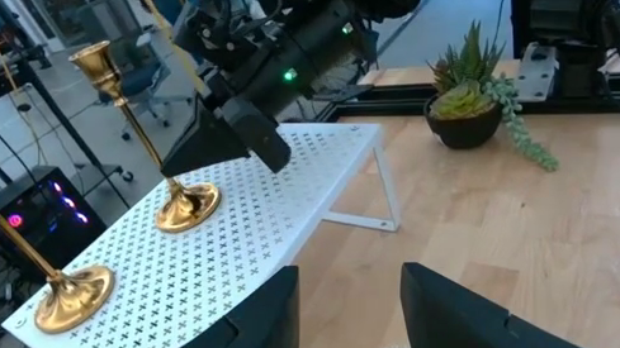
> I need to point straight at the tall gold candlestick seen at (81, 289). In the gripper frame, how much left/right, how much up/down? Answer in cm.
Move 19.2 cm to the left and 11.7 cm down.
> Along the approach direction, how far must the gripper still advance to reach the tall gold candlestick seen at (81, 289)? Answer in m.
It's 0.186 m.
